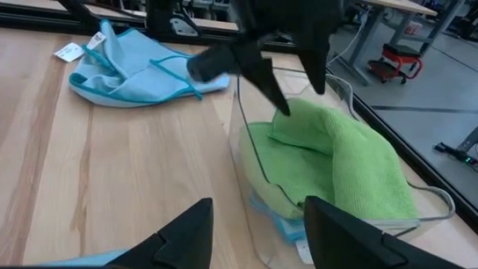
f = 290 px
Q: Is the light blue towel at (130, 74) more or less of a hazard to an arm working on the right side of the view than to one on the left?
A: Less
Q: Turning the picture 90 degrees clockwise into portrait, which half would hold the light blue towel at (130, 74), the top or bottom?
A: Top
